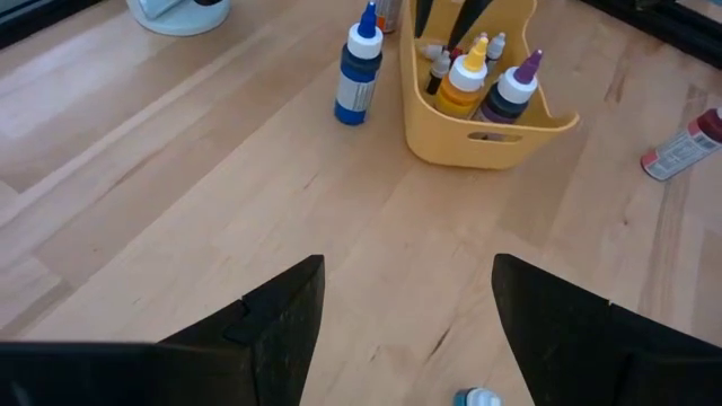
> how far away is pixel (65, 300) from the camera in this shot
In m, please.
0.253
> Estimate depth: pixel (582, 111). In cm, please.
42.8
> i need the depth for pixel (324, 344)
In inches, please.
10.5
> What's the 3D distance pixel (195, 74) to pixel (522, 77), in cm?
30.5
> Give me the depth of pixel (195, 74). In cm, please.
36.4
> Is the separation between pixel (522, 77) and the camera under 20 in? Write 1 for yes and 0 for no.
1
